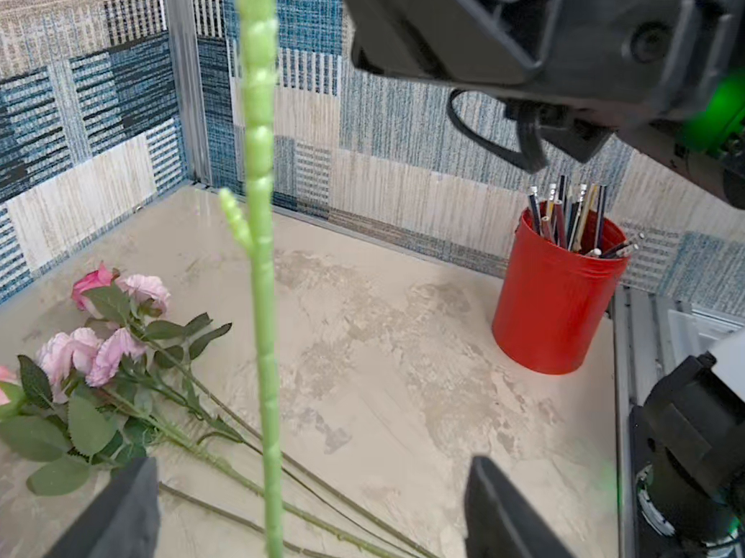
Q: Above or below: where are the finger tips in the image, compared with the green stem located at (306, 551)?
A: above
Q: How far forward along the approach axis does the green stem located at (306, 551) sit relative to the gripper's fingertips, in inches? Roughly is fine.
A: approximately 7 in
